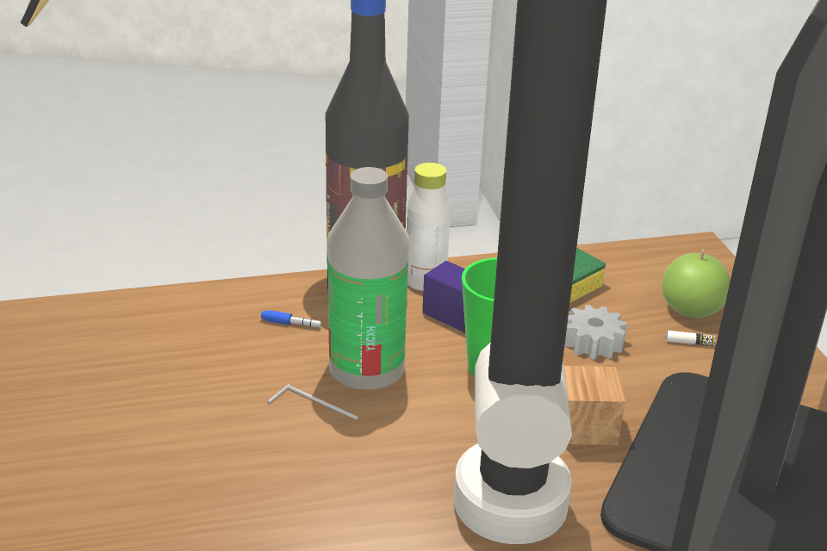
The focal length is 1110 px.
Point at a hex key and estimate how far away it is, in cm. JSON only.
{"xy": [314, 399], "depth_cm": 94.8}
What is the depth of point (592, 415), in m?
0.896
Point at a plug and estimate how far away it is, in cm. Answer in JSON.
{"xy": [288, 318], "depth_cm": 103.6}
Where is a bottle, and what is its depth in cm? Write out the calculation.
Position in the image: (367, 287)
Edge pixels: (328, 278), (407, 278)
Apparent span = 407 - 328 = 79 px
Actual span ≈ 6.5 cm
Depth = focal length × actual span / apparent span = 1110 × 6.5 / 79 = 91.3 cm
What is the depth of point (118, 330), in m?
1.027
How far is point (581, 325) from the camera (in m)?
1.019
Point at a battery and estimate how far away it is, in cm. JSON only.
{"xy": [690, 338], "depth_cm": 103.1}
